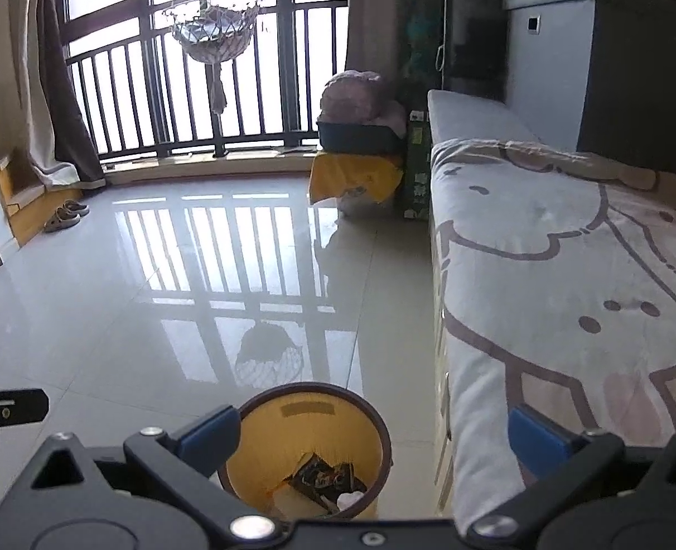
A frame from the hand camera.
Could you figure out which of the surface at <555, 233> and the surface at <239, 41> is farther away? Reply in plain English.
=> The surface at <239, 41> is the more distant one.
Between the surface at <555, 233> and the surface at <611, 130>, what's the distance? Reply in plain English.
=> roughly 32.1 cm
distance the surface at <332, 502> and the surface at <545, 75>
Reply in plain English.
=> Estimated: 93.7 cm.
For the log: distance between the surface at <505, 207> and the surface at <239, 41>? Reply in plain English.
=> About 131.3 cm.
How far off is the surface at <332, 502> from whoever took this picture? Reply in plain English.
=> I'd say 64.6 cm.
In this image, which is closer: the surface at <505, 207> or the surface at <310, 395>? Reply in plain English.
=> Looks like the surface at <505, 207>.
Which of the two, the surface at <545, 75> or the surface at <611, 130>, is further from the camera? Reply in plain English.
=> It's the surface at <545, 75>.
